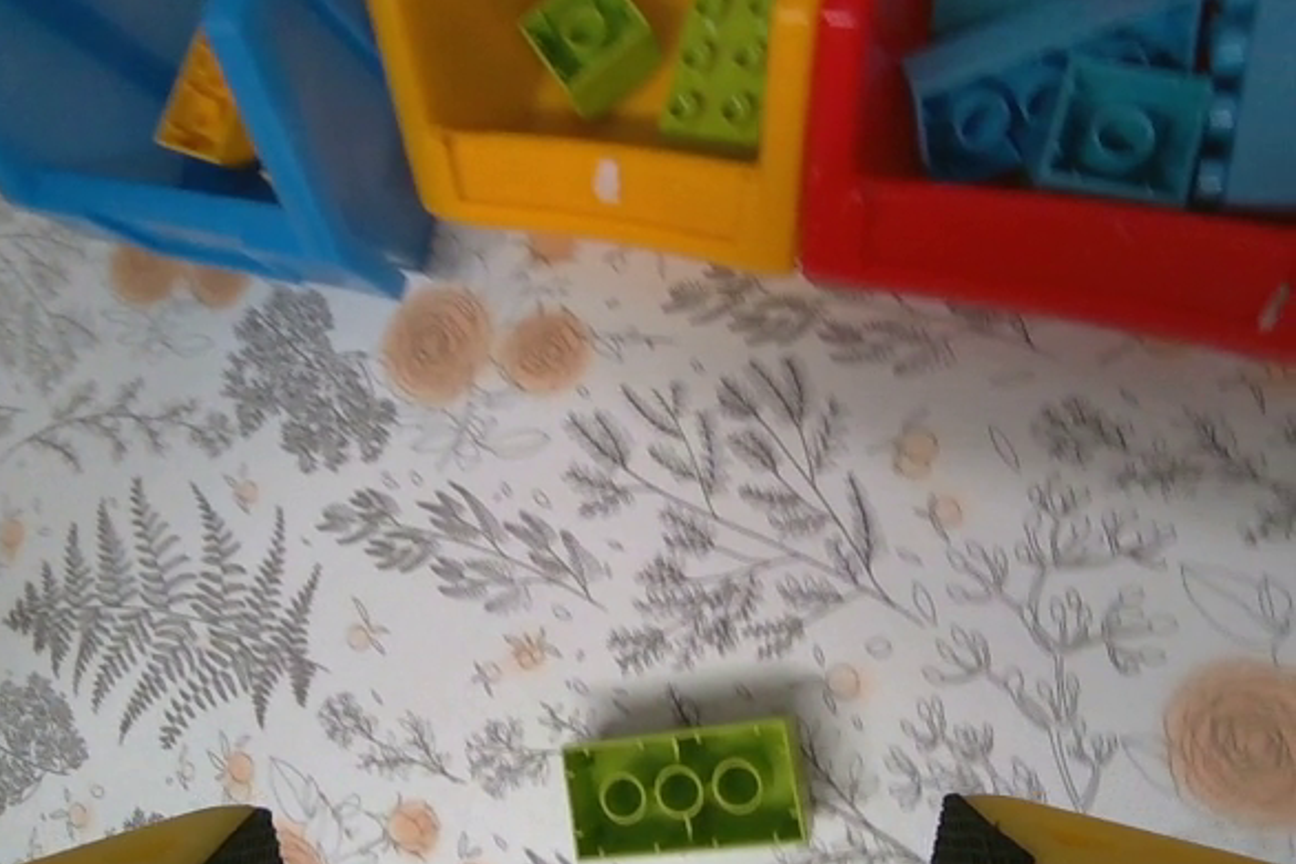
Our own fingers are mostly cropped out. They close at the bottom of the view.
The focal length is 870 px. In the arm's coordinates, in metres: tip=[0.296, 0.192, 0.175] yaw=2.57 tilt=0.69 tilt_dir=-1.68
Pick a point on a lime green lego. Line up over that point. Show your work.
Lime green lego: at (711, 787)
Spot straight below the gripper: (794, 732)
Gap right in the picture ≈ -0.024 m
Gap up in the picture ≈ -0.015 m
Picture right, in the arm's axes = (cos(yaw), sin(yaw)) = (cos(2.57), sin(2.57)) = (-0.841, 0.541)
Picture up, in the arm's axes = (-sin(yaw), cos(yaw)) = (-0.541, -0.841)
Move = gap right × picture right + gap up × picture up = -0.024 × (-0.841, 0.541) + (-0.015) × (-0.541, -0.841) = (0.028, 0.000) m
Goal = tip + move = (0.296, 0.192) + (0.028, 0.000) = (0.324, 0.192) m
Distance to move = √(0.028² + 0.000²) = 0.028 m
Lined up before the move (within 0.02 m)? 0.028 ≥ 0.02, so no
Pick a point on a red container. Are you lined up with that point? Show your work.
Red container: at (1202, 279)
Spot straight below the gripper: (794, 732)
Gap right in the picture ≈ 0.097 m
Gap up in the picture ≈ 0.098 m
Picture right, in the arm's axes = (cos(yaw), sin(yaw)) = (cos(2.57), sin(2.57)) = (-0.841, 0.541)
Picture up, in the arm's axes = (-sin(yaw), cos(yaw)) = (-0.541, -0.841)
Move = gap right × picture right + gap up × picture up = 0.097 × (-0.841, 0.541) + 0.098 × (-0.541, -0.841) = (-0.135, -0.030) m
Goal = tip + move = (0.296, 0.192) + (-0.135, -0.030) = (0.161, 0.162) m
Distance to move = √((-0.135)² + (-0.030)²) = 0.138 m
Lined up (within 0.02 m)? 0.138 ≥ 0.02, so no
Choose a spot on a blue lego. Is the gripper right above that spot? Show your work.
Blue lego: at (985, 87)
Spot straight below the gripper: (794, 732)
Gap right in the picture ≈ 0.060 m
Gap up in the picture ≈ 0.159 m
Picture right, in the arm's axes = (cos(yaw), sin(yaw)) = (cos(2.57), sin(2.57)) = (-0.841, 0.541)
Picture up, in the arm's axes = (-sin(yaw), cos(yaw)) = (-0.541, -0.841)
Move = gap right × picture right + gap up × picture up = 0.060 × (-0.841, 0.541) + 0.159 × (-0.541, -0.841) = (-0.136, -0.101) m
Goal = tip + move = (0.296, 0.192) + (-0.136, -0.101) = (0.160, 0.091) m
Distance to move = √((-0.136)² + (-0.101)²) = 0.169 m
Lined up (within 0.02 m)? 0.169 ≥ 0.02, so no
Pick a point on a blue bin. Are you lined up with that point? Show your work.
Blue bin: at (51, 76)
Spot straight below the gripper: (794, 732)
Gap right in the picture ≈ -0.232 m
Gap up in the picture ≈ 0.222 m
Picture right, in the arm's axes = (cos(yaw), sin(yaw)) = (cos(2.57), sin(2.57)) = (-0.841, 0.541)
Picture up, in the arm's axes = (-sin(yaw), cos(yaw)) = (-0.541, -0.841)
Move = gap right × picture right + gap up × picture up = -0.232 × (-0.841, 0.541) + 0.222 × (-0.541, -0.841) = (0.075, -0.312) m
Goal = tip + move = (0.296, 0.192) + (0.075, -0.312) = (0.371, -0.120) m
Distance to move = √(0.075² + (-0.312)²) = 0.321 m
Lined up (within 0.02 m)? 0.321 ≥ 0.02, so no
